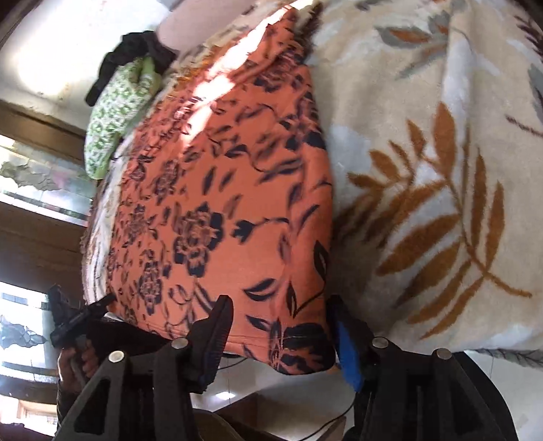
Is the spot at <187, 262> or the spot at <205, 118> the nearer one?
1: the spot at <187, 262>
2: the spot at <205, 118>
1: the spot at <187, 262>
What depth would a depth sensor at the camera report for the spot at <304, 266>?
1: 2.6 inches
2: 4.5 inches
2: 4.5 inches
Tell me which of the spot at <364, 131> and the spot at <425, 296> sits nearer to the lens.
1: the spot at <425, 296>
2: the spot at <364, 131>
1: the spot at <425, 296>
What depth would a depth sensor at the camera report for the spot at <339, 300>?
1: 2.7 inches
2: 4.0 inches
2: 4.0 inches
